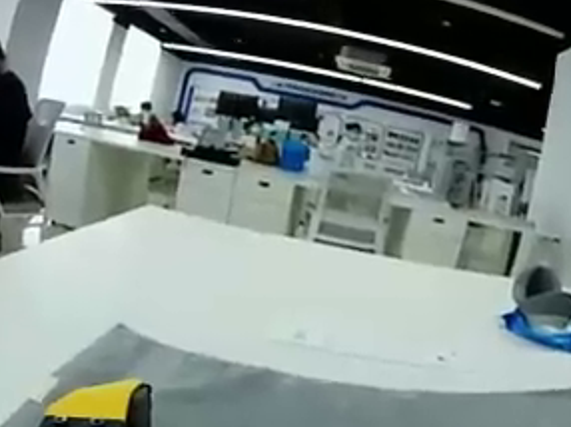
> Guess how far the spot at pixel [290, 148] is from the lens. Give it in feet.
12.2
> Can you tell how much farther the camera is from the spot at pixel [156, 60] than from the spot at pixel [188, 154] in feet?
9.3
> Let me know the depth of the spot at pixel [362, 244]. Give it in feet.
9.2
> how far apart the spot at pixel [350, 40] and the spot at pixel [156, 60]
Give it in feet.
9.4
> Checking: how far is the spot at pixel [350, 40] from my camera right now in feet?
17.1
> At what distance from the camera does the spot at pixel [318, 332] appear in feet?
1.9
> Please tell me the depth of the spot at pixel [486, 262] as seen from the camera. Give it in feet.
13.4
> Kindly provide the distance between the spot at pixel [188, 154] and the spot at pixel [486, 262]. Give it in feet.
10.3
